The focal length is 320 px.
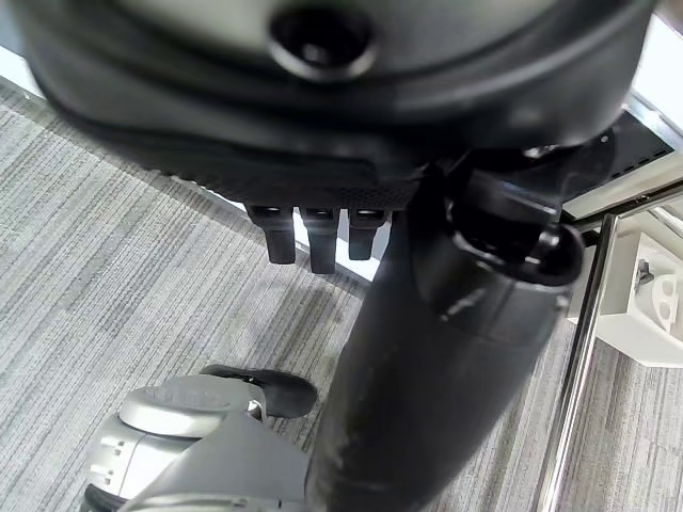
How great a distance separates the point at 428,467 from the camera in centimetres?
7.6

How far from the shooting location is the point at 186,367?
54.2cm

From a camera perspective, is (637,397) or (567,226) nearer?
(567,226)

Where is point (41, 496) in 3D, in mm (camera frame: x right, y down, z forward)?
(-456, 329, 460)

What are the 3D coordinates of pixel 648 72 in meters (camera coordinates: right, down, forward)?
(0.150, -0.102, 0.167)

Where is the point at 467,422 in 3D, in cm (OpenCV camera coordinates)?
(2.3, 3.3, 7.0)

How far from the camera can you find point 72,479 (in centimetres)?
47.5

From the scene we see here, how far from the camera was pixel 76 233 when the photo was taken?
1.741 feet

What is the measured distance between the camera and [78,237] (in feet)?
1.74

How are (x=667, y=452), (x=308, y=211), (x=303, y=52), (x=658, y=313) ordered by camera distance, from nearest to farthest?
(x=303, y=52) → (x=308, y=211) → (x=658, y=313) → (x=667, y=452)

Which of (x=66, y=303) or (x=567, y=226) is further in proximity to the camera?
(x=66, y=303)

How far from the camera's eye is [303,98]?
4.9 centimetres

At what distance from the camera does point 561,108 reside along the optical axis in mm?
48

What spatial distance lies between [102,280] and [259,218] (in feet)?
1.82

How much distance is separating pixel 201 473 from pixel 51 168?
61.0cm

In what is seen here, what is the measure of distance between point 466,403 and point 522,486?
31.63 inches

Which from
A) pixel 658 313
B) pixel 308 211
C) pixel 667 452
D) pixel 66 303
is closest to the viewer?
pixel 308 211

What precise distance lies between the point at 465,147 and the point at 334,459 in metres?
0.09

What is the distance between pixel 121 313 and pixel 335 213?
0.55 m

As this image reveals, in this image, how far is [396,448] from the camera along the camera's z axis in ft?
0.26

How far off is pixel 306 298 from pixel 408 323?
21.93 inches

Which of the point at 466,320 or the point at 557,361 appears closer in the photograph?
the point at 466,320

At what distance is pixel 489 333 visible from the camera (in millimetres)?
61
